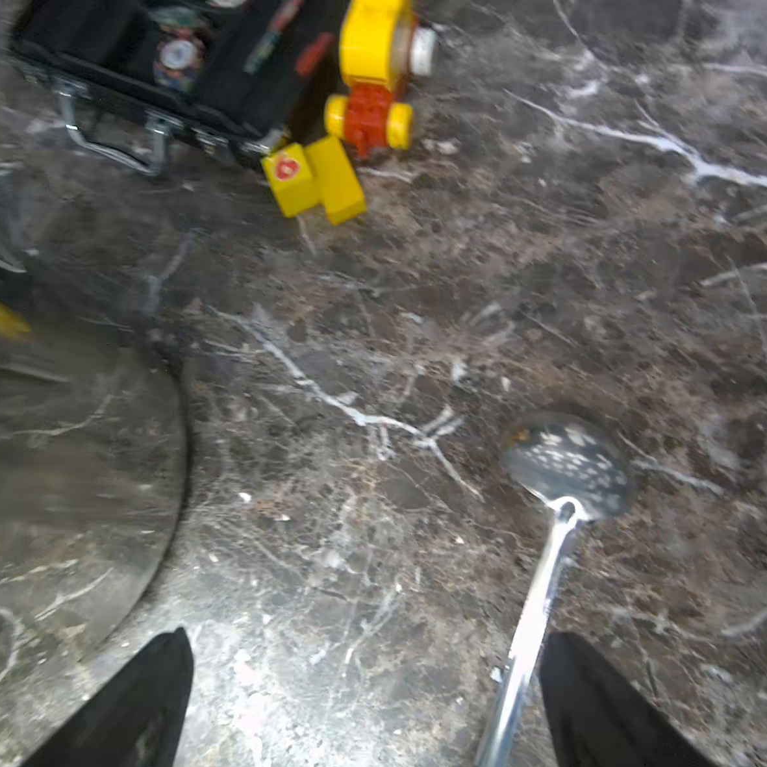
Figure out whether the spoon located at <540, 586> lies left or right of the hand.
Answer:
Confirmed: right.
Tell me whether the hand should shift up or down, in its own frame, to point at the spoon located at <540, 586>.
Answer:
Go down.
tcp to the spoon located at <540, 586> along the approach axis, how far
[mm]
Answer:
Around 103 mm to go.
